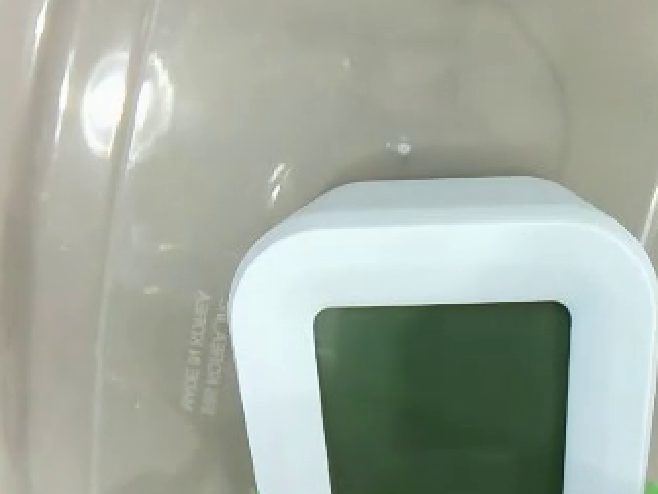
(1) Tell me the distance between the camera and the bare white clock at pixel [446, 448].
Solution: 10.7 cm
(2) The spot at [477, 476] and the spot at [105, 380]: which of them is farther from the lens?
Solution: the spot at [105, 380]
(3) How much further from the lens than the spot at [262, 450] is the spot at [37, 123]?
Solution: 4.7 cm
(4) How far apart are the spot at [105, 380] and the spot at [262, 450] in real space, point to point?
Solution: 7.7 cm
